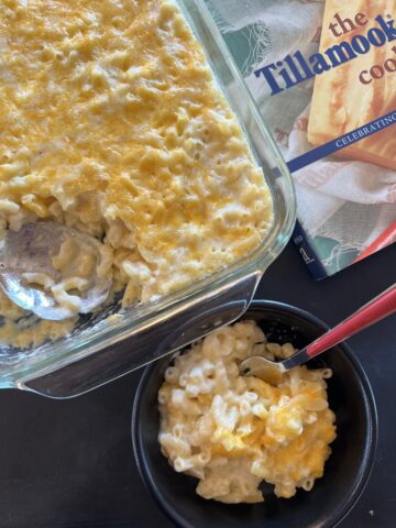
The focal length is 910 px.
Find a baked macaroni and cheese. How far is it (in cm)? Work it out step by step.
Position in the image: (244, 418)
Edges: (169, 367), (321, 471)
Size in pixels = √((321 - 169)² + (471 - 367)²) = 184 px
True size ≈ 10.9 cm
Distance = focal length · true size / size in pixels = 910 · 10.9 / 184 = 53.9 cm
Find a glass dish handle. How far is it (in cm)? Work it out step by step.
Position in the image: (150, 341)
Edges: (18, 387), (260, 277)
Size in pixels = √((260 - 18)² + (387 - 277)²) = 266 px
True size ≈ 15.3 cm
Distance = focal length · true size / size in pixels = 910 · 15.3 / 266 = 52.3 cm
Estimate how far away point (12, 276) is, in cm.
50.9
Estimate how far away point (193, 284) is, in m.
0.480
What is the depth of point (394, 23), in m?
0.587
